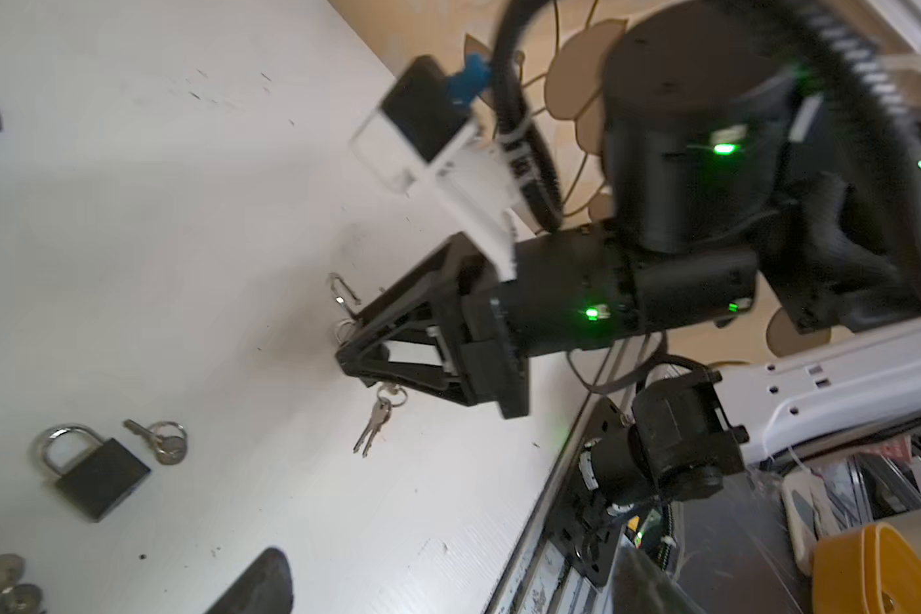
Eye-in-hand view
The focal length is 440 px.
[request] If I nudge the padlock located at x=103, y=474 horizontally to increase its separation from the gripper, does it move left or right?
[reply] left
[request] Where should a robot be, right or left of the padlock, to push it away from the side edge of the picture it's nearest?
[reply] left
